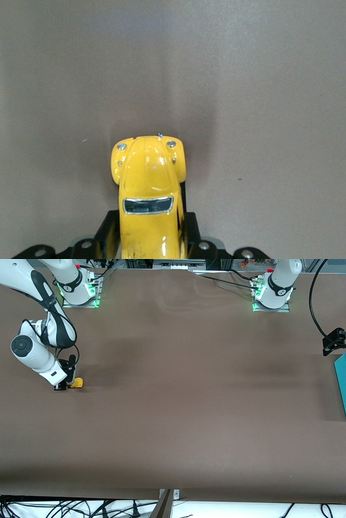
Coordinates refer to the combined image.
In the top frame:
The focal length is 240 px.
Prompt: Taking depth into account, what's the distance between pixel (330, 197) and pixel (109, 37)? (in mm)
Response: 192

Prompt: Could you estimate how far pixel (330, 197) is from the camera? (in mm)
Response: 176

Prompt: distance the yellow beetle car at (149, 192) and pixel (121, 233)
(in mm)
Response: 31

